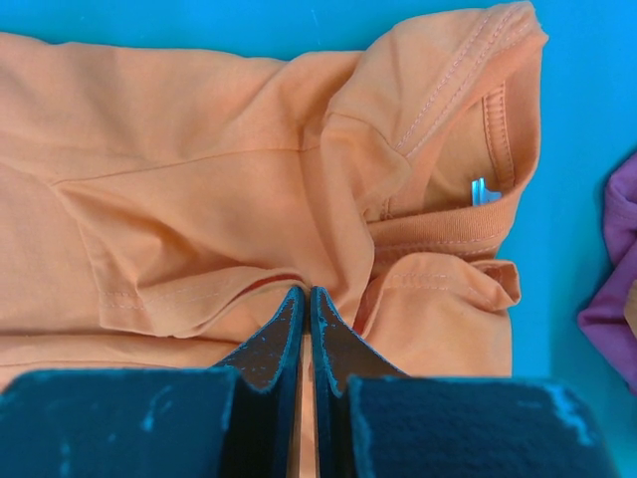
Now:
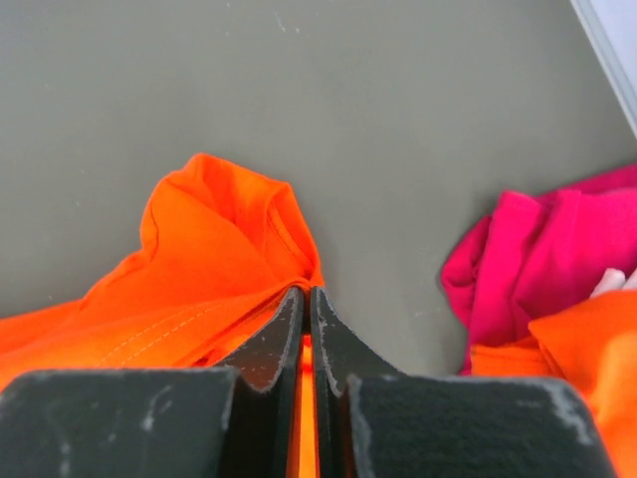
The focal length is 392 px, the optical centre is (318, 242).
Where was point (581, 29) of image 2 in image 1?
out of view
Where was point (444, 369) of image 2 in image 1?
[567, 299]
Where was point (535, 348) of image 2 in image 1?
out of view
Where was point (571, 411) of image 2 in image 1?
on the gripper
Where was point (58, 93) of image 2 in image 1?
out of view
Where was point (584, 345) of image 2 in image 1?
out of view
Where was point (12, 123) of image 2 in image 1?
out of view
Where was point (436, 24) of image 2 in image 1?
out of view
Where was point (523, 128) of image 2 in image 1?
out of view
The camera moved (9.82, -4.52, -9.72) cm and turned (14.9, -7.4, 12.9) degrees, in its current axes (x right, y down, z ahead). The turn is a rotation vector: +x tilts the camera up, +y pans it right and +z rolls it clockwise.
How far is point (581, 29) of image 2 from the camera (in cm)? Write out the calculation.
Match in image 1: out of view, so can't triangulate
Depth by eye: about 34.3 cm
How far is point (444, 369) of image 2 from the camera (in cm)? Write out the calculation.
Match in image 1: (567, 299)
Lens distortion: small
With the camera's turn undone = (567, 299) rotated by (-14.9, 7.4, -12.9) degrees = (683, 346)
Shift in x = 683 - 444 = 239 px
Pixels from centre = 683 - 318 = 365 px
Depth = (focal length * move right - pixels from centre * move ahead) / shift = (392 * 9.82 - 365 * (-9.72)) / 239 = (3849.44 - (-3547.8)) / 239 = 7397.24 / 239 = 31.0 cm
